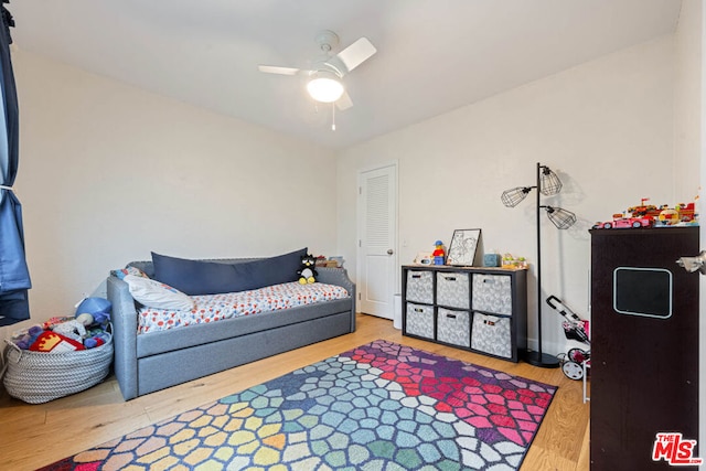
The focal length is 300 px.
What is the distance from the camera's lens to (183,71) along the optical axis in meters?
2.58

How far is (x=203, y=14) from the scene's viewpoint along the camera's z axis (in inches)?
76.0

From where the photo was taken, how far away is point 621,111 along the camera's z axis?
2.33 meters

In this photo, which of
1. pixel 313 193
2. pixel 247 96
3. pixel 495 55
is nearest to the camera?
pixel 495 55

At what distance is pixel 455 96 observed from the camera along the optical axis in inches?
119

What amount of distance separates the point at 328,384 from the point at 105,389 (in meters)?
1.52

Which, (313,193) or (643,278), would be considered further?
(313,193)

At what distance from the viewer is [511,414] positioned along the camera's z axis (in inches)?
68.6

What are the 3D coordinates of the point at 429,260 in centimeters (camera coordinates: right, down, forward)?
(86, 28, 338)

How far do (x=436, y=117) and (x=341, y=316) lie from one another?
2.51 meters

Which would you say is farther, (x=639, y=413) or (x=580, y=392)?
(x=580, y=392)

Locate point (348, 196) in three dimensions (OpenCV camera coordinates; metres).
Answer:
(-0.07, -0.58, 4.55)

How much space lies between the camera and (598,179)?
2436 millimetres

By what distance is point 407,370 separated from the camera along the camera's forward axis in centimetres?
236

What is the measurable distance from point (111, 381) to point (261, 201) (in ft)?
7.53

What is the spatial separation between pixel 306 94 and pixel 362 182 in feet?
5.32

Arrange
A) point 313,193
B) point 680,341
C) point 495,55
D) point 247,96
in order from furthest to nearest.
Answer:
point 313,193, point 247,96, point 495,55, point 680,341

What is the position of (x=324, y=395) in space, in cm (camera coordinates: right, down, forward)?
(-18, 104, 196)

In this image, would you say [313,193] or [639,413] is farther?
[313,193]

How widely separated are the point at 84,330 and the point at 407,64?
3124mm

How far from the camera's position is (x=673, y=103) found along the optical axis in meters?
2.13

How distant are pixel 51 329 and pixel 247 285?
1.49m

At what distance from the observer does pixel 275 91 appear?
2896 mm
